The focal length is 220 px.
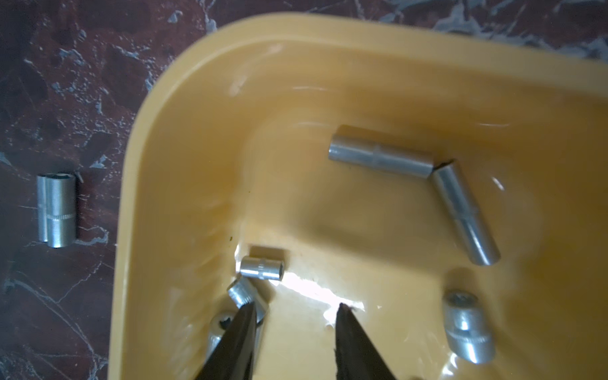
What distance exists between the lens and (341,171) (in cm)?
11.8

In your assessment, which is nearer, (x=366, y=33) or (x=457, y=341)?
(x=366, y=33)

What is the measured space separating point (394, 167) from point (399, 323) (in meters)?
0.081

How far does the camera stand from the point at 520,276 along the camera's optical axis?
4.21 inches

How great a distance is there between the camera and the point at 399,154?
0.104 metres

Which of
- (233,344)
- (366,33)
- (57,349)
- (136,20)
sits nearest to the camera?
(366,33)

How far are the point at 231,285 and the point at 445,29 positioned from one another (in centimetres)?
16.2

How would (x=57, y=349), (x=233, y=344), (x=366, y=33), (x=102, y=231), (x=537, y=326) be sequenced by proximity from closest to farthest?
(x=366, y=33)
(x=233, y=344)
(x=537, y=326)
(x=102, y=231)
(x=57, y=349)

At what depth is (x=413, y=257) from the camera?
4.69 inches

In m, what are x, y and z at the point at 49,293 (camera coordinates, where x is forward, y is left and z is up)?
(0.179, 0.214, -0.081)

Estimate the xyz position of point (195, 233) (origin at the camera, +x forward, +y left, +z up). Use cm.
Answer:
(10.2, 5.1, -1.9)

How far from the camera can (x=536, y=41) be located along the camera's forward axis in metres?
0.099

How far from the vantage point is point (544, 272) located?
0.099 metres

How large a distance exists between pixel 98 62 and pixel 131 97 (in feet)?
0.100

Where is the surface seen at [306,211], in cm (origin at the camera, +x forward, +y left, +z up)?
(12.5, -0.1, -1.1)

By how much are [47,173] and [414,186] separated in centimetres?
25.0

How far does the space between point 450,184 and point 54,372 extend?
34.3 centimetres

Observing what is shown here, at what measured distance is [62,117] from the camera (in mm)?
148

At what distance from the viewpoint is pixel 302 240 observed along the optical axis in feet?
0.420

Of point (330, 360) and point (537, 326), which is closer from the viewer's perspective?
point (537, 326)

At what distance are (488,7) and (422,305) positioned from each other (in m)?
0.133

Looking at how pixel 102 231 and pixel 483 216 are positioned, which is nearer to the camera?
pixel 483 216

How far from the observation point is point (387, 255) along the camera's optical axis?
0.121 m
